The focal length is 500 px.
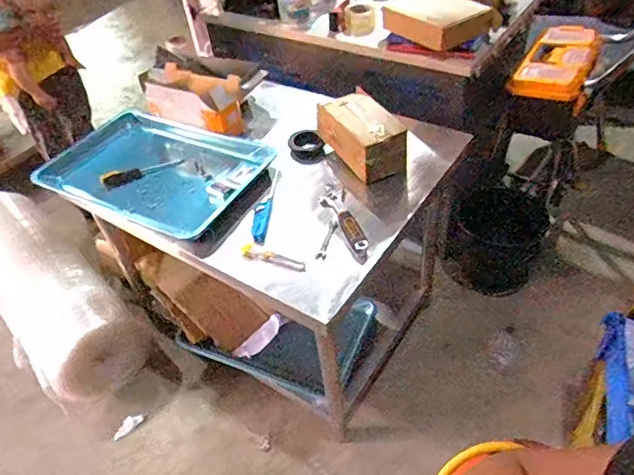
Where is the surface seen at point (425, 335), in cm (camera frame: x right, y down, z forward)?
(38.3, 34.7, 175.3)

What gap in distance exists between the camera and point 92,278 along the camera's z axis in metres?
1.736

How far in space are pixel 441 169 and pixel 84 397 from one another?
130.9 cm

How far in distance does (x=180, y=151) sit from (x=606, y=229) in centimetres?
164.4

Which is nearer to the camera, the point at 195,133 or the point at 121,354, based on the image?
the point at 195,133

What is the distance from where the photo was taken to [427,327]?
175.5 cm

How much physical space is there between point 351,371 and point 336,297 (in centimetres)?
63.0

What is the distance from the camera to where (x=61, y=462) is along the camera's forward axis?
158.2cm

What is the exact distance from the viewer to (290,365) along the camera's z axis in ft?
5.037

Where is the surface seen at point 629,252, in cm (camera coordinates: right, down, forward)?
(124.6, 5.8, 197.2)

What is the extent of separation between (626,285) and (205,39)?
2.049m

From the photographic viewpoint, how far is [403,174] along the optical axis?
1.234 m

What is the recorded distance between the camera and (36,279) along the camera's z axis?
175.9 cm

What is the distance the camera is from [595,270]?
1914 millimetres

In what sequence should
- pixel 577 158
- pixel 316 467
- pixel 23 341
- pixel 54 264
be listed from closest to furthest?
1. pixel 316 467
2. pixel 23 341
3. pixel 54 264
4. pixel 577 158

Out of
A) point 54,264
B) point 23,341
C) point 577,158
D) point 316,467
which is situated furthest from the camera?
point 577,158

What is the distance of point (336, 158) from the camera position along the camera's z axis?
1.342 metres

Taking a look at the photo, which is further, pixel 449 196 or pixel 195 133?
pixel 449 196

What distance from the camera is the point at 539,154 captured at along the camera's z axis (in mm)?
1806

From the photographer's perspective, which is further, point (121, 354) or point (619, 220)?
point (619, 220)

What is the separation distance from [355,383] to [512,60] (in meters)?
1.184

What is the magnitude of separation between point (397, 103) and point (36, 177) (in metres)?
1.152

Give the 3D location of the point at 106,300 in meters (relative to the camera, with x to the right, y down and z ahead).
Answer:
(-0.718, 0.215, 1.689)
